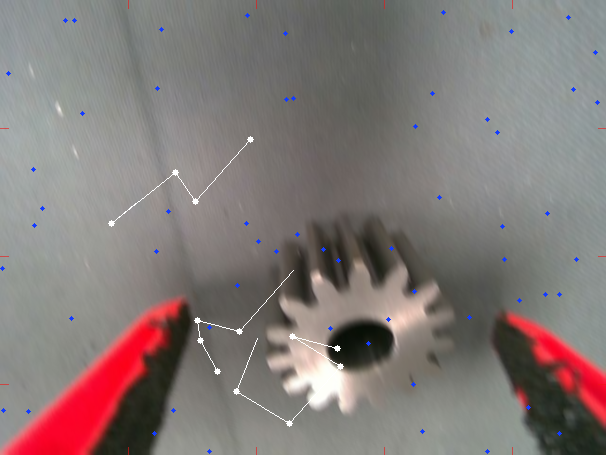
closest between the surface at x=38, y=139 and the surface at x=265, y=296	the surface at x=38, y=139
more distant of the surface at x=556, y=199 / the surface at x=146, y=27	the surface at x=556, y=199
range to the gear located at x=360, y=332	90 mm
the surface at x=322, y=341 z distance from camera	80 mm
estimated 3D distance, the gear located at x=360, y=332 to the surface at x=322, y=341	13 mm
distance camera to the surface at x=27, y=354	110 mm
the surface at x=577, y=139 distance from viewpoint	91 mm
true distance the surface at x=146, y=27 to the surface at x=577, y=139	103 mm
